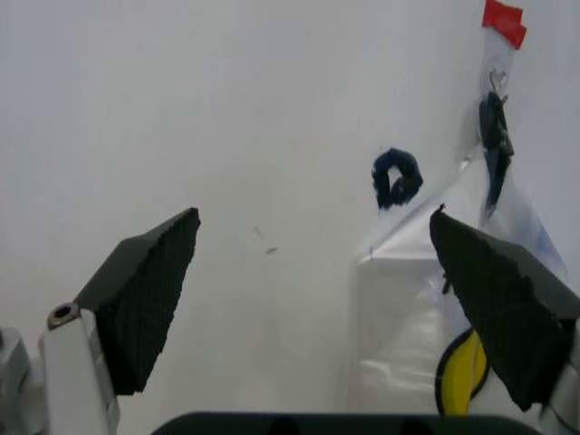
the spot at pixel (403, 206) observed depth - 347 millimeters.
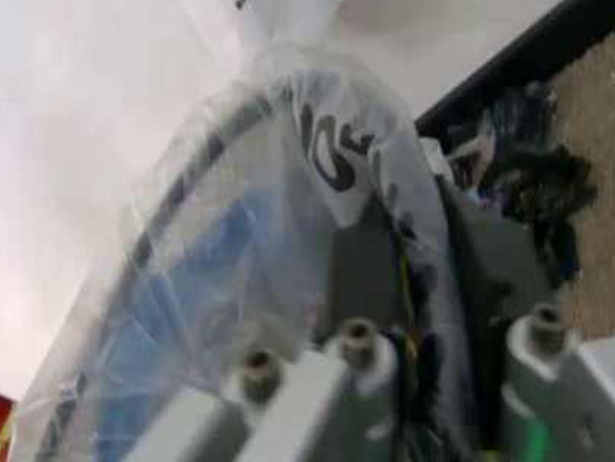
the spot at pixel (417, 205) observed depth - 114 millimeters.
